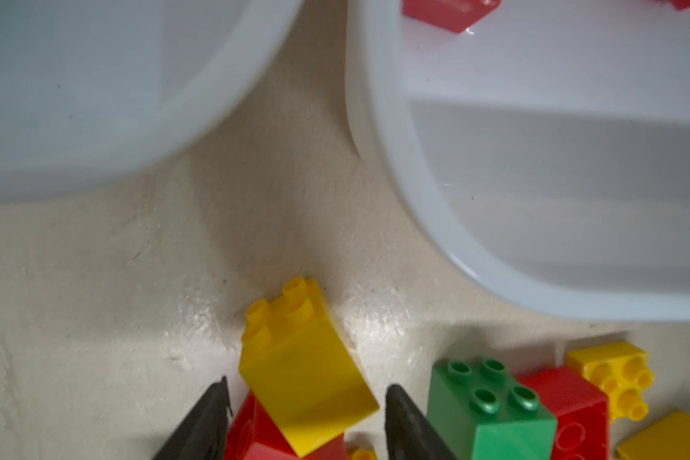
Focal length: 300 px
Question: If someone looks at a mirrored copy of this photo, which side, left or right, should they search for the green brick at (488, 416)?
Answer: left

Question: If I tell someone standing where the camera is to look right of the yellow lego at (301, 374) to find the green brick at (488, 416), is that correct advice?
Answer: yes

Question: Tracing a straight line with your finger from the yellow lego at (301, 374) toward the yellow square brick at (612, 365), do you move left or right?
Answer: right

